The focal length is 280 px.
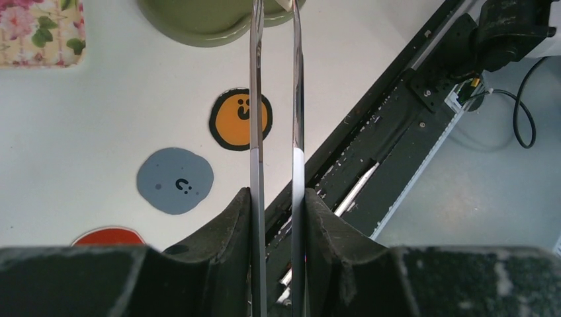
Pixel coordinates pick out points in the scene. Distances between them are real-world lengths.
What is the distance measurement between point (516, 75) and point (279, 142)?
50.4 centimetres

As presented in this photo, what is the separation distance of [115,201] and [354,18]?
0.435 meters

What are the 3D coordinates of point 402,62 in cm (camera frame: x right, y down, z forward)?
(20.4, -16.5, 47.9)

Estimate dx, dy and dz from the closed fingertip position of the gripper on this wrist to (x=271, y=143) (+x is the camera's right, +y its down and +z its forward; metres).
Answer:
(-0.013, -0.040, 0.252)

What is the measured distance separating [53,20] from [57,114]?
0.110 m

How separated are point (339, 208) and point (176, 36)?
325mm

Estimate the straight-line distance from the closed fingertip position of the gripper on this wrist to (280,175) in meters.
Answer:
0.253

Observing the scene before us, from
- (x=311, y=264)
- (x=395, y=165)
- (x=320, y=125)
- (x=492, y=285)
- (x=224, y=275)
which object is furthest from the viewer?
(x=395, y=165)

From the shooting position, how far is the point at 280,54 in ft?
1.352

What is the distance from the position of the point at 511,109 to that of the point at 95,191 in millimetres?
708

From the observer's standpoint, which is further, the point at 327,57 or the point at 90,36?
the point at 327,57

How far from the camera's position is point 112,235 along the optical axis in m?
0.336

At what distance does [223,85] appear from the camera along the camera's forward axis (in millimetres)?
386

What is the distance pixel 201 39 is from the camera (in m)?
0.368

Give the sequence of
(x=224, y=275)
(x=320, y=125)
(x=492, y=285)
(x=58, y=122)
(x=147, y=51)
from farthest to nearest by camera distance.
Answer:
1. (x=320, y=125)
2. (x=147, y=51)
3. (x=58, y=122)
4. (x=224, y=275)
5. (x=492, y=285)

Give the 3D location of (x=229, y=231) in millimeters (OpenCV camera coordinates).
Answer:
(-16, 22, 88)

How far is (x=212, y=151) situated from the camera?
0.376 meters

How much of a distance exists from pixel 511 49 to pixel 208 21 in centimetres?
40.4

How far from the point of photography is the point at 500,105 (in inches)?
21.07

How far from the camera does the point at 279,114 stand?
40.7cm

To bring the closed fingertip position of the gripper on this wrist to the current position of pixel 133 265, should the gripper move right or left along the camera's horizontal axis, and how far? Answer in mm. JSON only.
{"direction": "left", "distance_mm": 16}

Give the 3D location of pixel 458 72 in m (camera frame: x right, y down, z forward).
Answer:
(0.293, -0.145, 0.468)

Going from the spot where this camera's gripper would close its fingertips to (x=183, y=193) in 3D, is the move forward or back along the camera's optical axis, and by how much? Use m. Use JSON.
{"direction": "forward", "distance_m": 0.212}

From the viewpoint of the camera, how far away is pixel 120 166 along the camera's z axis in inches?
13.53

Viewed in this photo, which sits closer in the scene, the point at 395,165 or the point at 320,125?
the point at 320,125

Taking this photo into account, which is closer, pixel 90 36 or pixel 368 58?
pixel 90 36

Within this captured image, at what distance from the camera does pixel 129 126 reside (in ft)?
1.144
